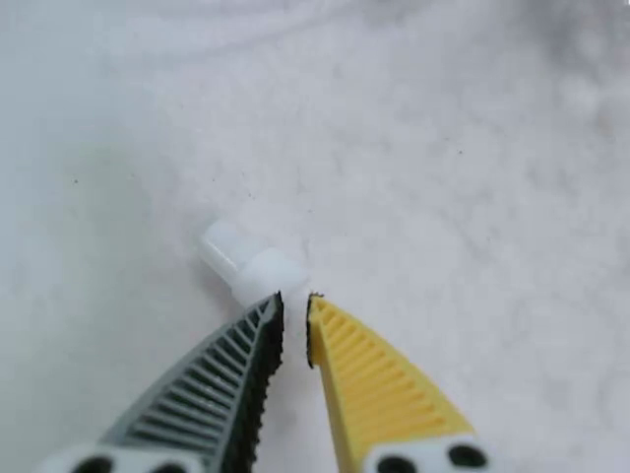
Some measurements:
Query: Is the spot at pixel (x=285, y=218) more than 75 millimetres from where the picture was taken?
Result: yes
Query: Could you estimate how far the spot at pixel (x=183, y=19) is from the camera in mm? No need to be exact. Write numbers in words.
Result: one hundred ninety-four millimetres
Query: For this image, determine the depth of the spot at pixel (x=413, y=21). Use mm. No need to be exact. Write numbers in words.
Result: one hundred seventy millimetres
